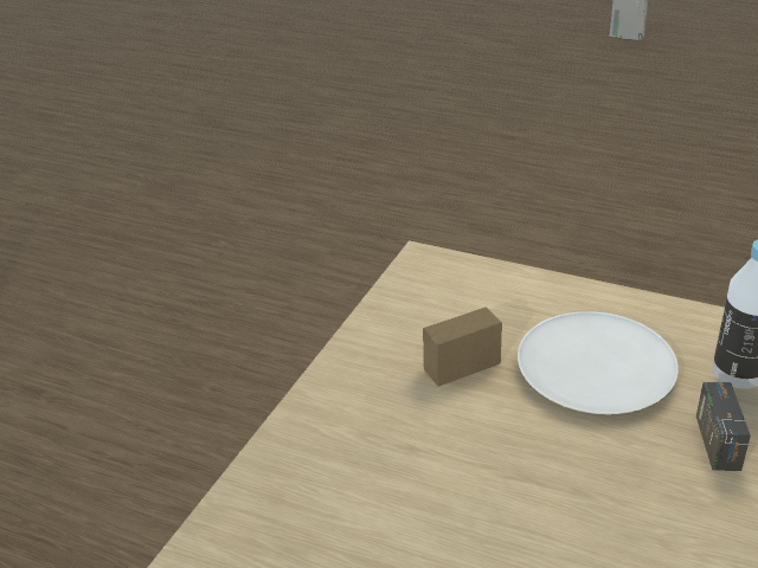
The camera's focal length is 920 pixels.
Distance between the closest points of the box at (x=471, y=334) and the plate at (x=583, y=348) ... 20 mm
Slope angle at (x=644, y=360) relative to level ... 0 degrees
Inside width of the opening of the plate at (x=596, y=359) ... 182 mm
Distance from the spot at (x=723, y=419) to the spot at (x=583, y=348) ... 217 mm
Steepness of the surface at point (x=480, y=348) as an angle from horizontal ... 90 degrees
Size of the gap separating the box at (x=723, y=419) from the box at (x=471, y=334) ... 232 mm
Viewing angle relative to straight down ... 55 degrees
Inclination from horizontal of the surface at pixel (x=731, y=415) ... 0 degrees
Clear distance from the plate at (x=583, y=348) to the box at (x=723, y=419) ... 36 mm
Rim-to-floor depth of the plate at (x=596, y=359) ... 11 mm
